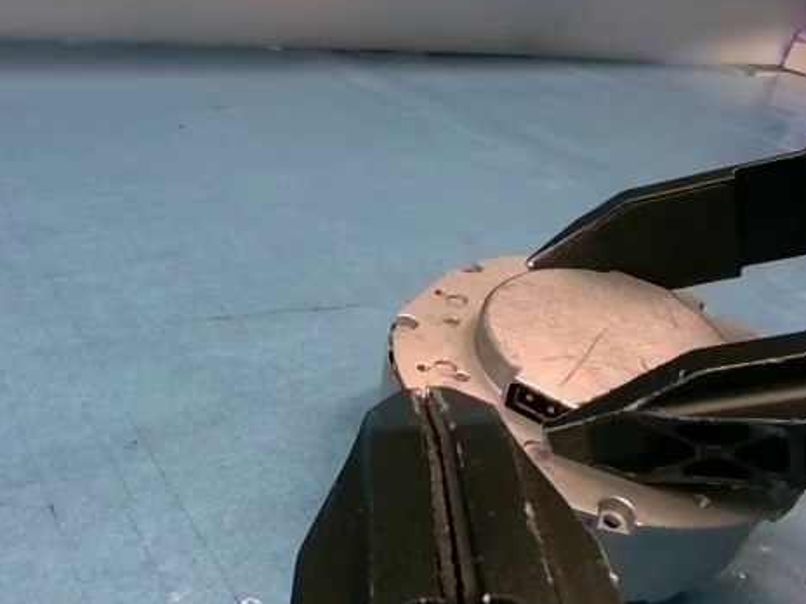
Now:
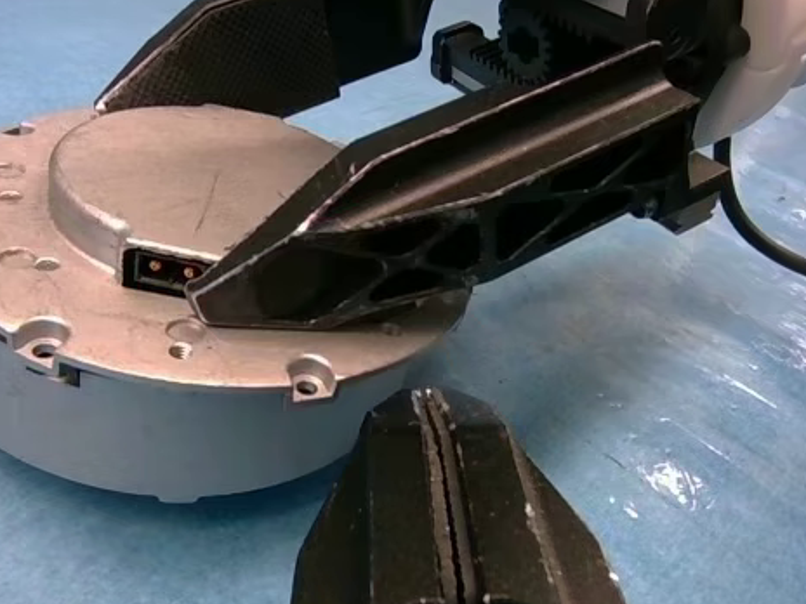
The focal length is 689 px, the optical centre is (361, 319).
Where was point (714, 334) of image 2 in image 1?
out of view
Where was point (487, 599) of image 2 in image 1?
on the gripper
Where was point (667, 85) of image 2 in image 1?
out of view
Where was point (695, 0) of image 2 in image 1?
out of view
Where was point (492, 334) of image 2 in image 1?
hidden
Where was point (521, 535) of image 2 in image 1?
on the gripper
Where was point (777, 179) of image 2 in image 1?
out of view
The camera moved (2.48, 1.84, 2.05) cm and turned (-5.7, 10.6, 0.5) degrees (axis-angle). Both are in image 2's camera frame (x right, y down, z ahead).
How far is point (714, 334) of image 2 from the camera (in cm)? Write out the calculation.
Same point in image 1: out of view, so can't triangulate
Depth ≈ 20.6 cm
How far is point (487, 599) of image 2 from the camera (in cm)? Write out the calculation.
Same point in image 1: it moves with the camera, so can't triangulate
Depth ≈ 5.9 cm
